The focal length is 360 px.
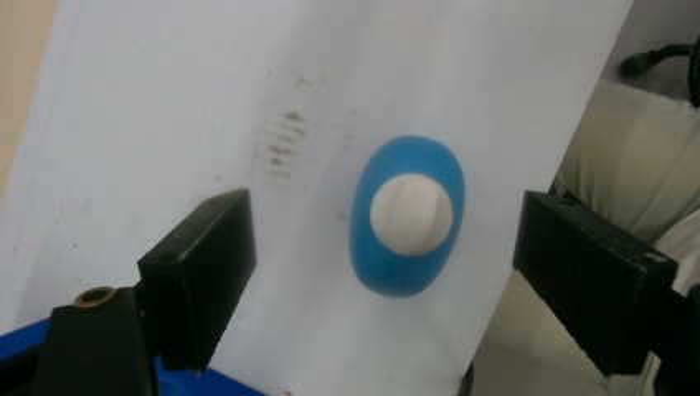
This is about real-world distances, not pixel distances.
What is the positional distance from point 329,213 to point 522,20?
24.0 cm

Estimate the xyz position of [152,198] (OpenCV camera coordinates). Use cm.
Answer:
(-19.7, 0.0, 35.6)

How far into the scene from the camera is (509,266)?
1.062 ft

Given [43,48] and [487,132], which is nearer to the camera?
[487,132]

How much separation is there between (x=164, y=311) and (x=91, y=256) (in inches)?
14.86

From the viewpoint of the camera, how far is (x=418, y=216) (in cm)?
13.6

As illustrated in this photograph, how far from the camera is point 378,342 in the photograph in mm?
341

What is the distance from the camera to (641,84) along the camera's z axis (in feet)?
2.85

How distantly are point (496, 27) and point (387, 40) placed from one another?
95 millimetres

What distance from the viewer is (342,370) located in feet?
1.14

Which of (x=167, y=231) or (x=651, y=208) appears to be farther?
(x=651, y=208)

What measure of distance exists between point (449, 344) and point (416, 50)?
0.27 meters

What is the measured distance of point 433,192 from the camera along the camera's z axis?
0.13 metres

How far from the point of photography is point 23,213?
14.67 inches

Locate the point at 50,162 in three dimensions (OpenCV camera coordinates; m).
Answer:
(-0.308, -0.037, 0.365)

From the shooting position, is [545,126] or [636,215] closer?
[545,126]

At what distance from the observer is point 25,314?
1.248ft

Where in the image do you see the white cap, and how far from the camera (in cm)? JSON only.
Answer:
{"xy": [410, 215], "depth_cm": 13.6}
